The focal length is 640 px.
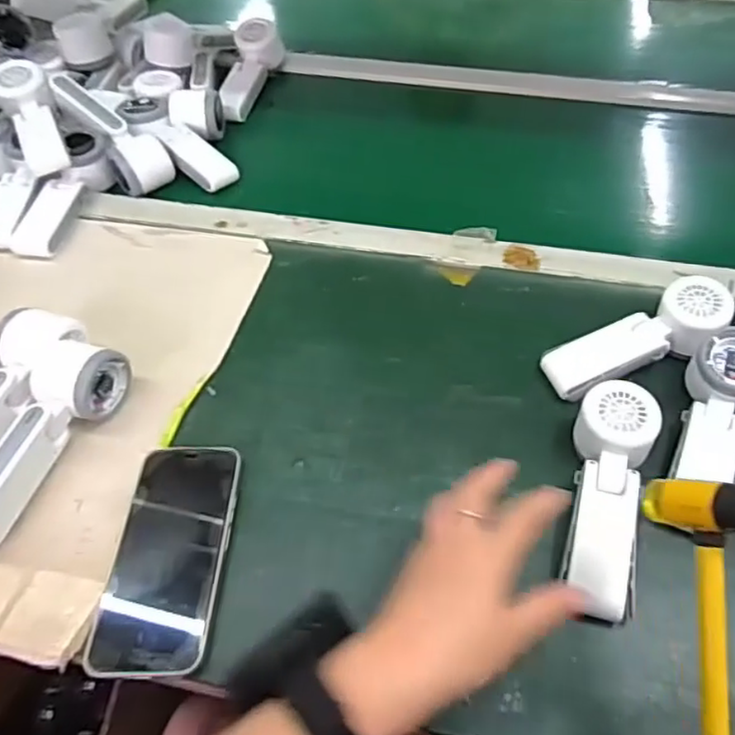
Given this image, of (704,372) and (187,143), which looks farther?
(187,143)

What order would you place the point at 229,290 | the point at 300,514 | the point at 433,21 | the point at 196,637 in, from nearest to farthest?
the point at 196,637
the point at 300,514
the point at 229,290
the point at 433,21

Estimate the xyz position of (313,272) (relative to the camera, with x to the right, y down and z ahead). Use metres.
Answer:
(-0.054, -0.097, 0.650)

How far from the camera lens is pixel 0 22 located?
2.701 ft

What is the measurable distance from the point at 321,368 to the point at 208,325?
12.1cm

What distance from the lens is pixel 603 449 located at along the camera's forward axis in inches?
18.34

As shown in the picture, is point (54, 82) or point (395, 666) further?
point (54, 82)

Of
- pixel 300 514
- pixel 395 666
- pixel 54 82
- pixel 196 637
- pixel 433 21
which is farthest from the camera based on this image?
pixel 433 21

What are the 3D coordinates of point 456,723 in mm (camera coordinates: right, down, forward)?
(56, 219, 405)

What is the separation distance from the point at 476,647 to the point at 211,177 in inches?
22.84

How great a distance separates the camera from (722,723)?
0.996 ft

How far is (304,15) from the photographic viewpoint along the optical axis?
1309 millimetres

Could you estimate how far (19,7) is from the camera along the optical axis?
0.851 m

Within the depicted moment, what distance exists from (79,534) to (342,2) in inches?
47.50

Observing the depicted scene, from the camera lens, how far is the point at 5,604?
0.480 metres

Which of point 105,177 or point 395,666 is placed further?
point 105,177

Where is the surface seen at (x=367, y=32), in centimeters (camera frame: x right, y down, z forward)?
(-0.1, -72.5, 134.8)

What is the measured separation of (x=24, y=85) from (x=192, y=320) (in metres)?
0.379

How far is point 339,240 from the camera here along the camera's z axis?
670mm

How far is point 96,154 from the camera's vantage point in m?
0.726

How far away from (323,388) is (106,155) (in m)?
0.391

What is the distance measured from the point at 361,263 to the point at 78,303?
0.275 meters

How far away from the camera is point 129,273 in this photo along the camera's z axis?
66.9 cm
